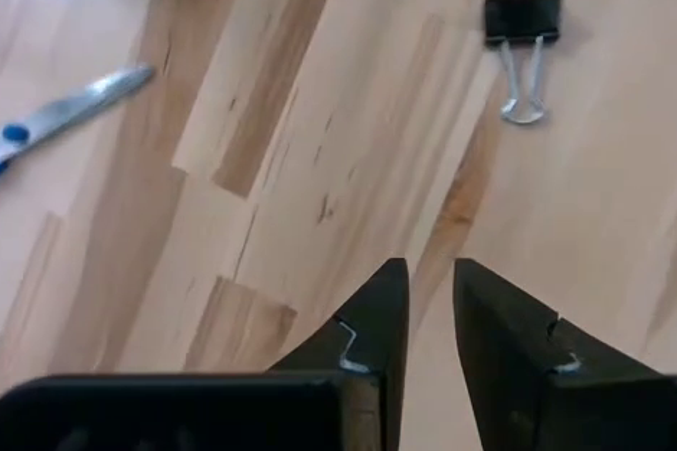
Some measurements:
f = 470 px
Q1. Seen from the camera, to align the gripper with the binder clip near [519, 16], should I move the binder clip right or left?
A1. Left.

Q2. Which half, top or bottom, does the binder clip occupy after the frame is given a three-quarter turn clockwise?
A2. Top.

